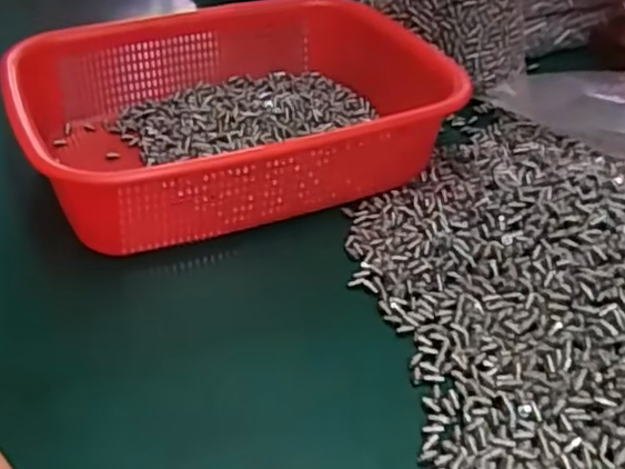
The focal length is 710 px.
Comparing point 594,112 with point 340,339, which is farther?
point 594,112

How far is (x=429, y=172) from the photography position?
1.608 feet

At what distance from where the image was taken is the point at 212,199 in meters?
0.410

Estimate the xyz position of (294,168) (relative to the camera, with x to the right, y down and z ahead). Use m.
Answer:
(-0.011, -0.040, 0.424)

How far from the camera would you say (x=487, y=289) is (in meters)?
0.411

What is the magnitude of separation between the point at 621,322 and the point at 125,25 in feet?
1.252

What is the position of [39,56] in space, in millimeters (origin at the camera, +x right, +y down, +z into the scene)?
(-197, -128, 493)

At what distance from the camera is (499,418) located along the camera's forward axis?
1.131 ft

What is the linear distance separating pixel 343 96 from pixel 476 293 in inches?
9.11

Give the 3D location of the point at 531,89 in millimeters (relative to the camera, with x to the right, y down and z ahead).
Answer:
(168, -113, 564)

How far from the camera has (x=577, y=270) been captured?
39.7 cm

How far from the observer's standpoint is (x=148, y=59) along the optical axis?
53.1 cm

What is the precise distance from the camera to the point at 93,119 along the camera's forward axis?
52.3 centimetres

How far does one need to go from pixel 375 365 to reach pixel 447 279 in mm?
78

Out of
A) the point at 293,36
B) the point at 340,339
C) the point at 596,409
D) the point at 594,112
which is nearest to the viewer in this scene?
the point at 596,409

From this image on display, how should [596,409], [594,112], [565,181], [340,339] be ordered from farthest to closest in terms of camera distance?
1. [594,112]
2. [565,181]
3. [340,339]
4. [596,409]

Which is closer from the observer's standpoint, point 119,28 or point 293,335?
point 293,335

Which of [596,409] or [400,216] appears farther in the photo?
[400,216]

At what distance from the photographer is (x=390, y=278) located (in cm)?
41.5

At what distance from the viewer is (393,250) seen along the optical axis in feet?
1.425

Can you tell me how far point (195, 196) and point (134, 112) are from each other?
169 millimetres

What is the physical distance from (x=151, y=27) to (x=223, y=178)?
0.187 metres

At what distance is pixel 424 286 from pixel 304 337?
3.03 inches
